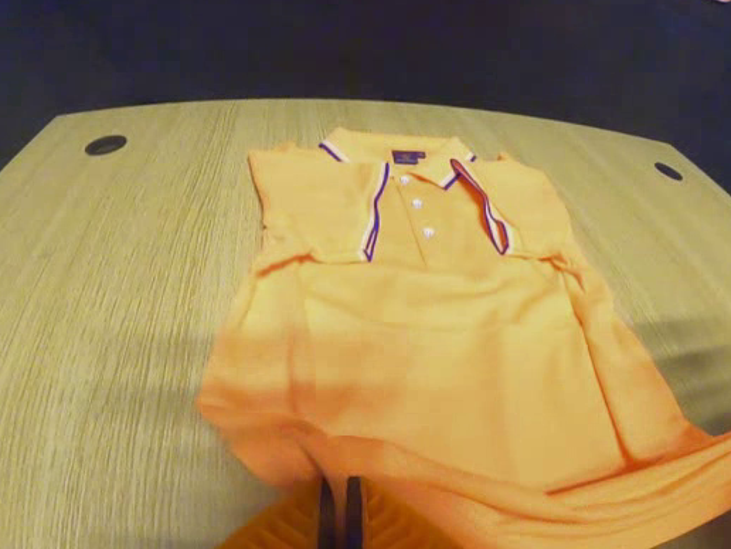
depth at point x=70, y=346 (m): 0.27
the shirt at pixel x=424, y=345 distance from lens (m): 0.30
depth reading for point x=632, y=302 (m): 0.37
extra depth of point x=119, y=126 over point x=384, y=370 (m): 0.26
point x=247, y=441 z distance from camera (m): 0.23
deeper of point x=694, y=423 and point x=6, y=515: point x=694, y=423
